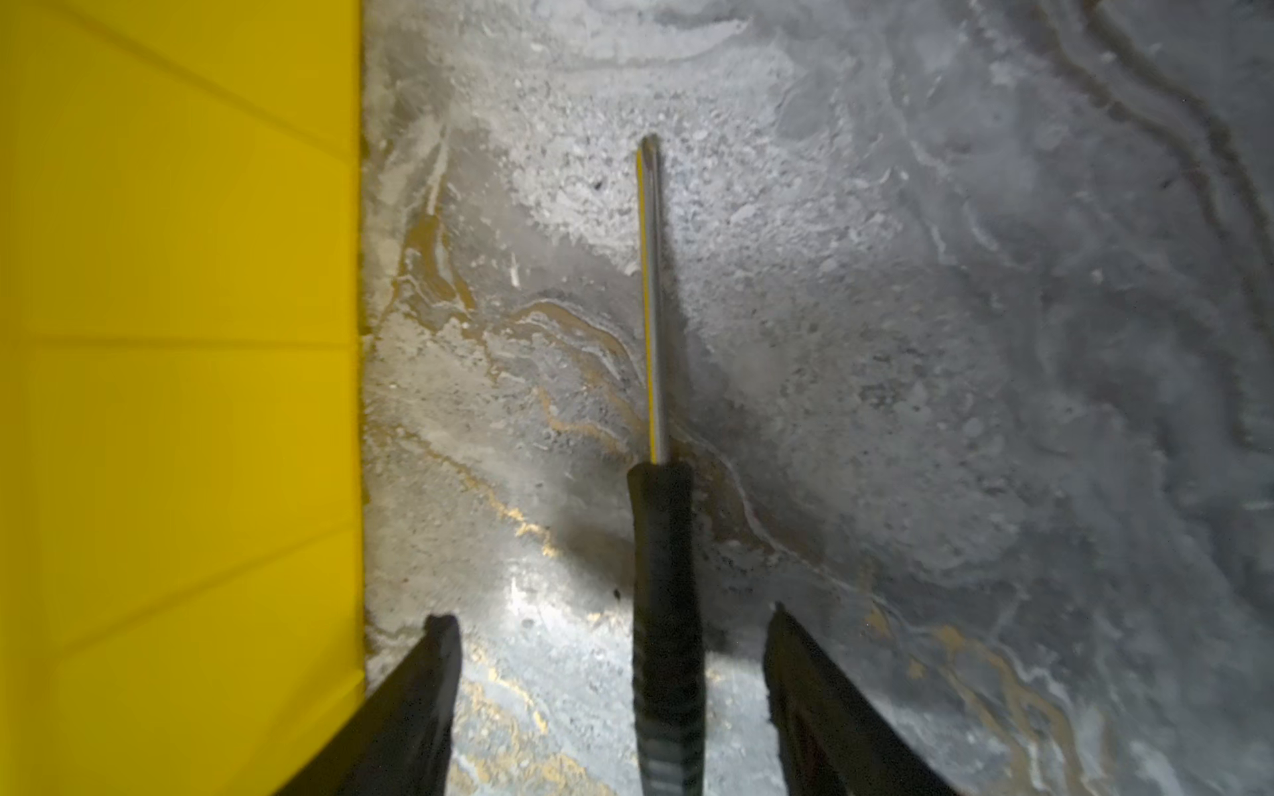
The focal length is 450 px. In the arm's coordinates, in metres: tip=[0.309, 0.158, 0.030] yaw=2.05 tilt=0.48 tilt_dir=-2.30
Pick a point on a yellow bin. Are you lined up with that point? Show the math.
Yellow bin: at (172, 345)
Where the gripper would land: (633, 630)
Offset right in the picture ≈ -0.081 m
Offset up in the picture ≈ 0.058 m
Picture right, in the arm's axes = (cos(yaw), sin(yaw)) = (cos(2.05), sin(2.05)) = (-0.461, 0.887)
Picture up, in the arm's axes = (-sin(yaw), cos(yaw)) = (-0.887, -0.461)
Move = offset right × picture right + offset up × picture up = -0.081 × (-0.461, 0.887) + 0.058 × (-0.887, -0.461) = (-0.014, -0.099) m
New position = tip + move = (0.309, 0.158) + (-0.014, -0.099) = (0.295, 0.059) m
Distance to move = √((-0.014)² + (-0.099)²) = 0.100 m
Lined up (within 0.02 m)? 0.100 ≥ 0.02, so no
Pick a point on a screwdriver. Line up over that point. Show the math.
Screwdriver: at (660, 523)
Where the gripper would land: (633, 630)
Offset right in the picture ≈ 0.006 m
Offset up in the picture ≈ 0.023 m
Picture right, in the arm's axes = (cos(yaw), sin(yaw)) = (cos(2.05), sin(2.05)) = (-0.461, 0.887)
Picture up, in the arm's axes = (-sin(yaw), cos(yaw)) = (-0.887, -0.461)
Move = offset right × picture right + offset up × picture up = 0.006 × (-0.461, 0.887) + 0.023 × (-0.887, -0.461) = (-0.023, -0.005) m
New position = tip + move = (0.309, 0.158) + (-0.023, -0.005) = (0.286, 0.153) m
Distance to move = √((-0.023)² + (-0.005)²) = 0.024 m
Lined up to begin with (within 0.02 m)? 0.024 ≥ 0.02, so no
